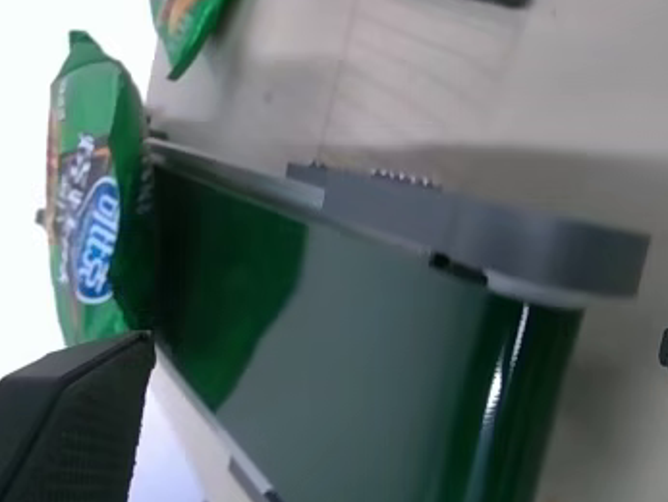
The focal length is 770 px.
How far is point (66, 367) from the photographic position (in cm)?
8.0

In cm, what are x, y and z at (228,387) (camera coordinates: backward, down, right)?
(-25.2, 4.6, -3.5)

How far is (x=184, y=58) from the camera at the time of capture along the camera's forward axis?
51.7 centimetres

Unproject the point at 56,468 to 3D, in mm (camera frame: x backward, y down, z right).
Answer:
(-69, 20, -25)

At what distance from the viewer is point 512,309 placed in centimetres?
13.6

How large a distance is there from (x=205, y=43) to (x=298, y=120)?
0.656 ft

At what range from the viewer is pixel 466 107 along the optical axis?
0.883ft

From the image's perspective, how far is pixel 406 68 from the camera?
30.9 centimetres

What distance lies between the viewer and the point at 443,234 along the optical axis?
0.143 meters

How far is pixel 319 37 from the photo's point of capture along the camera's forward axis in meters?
0.388

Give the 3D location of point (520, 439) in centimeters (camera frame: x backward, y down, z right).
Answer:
(-14.1, 3.5, 3.5)

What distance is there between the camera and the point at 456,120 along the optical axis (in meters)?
0.274

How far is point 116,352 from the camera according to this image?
91 millimetres
